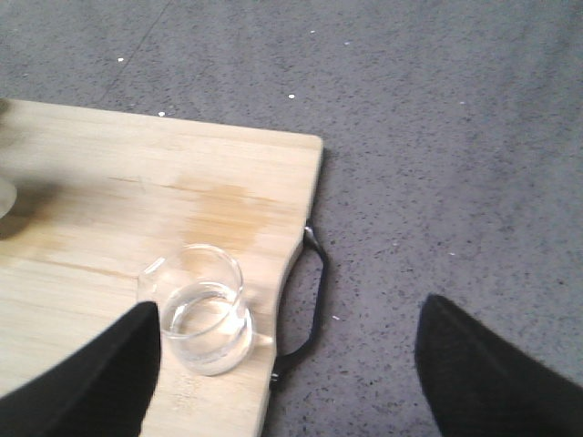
> Please report the left/right offset of the black strap handle from the gripper. Report lengths in m. Positive means right.
-0.004
> What distance along the pointing axis separates the jaws from the black strap handle in m?
0.104
> Which way, up or down in its own camera frame, should the end effector shift to point directly at the black strap handle?
down
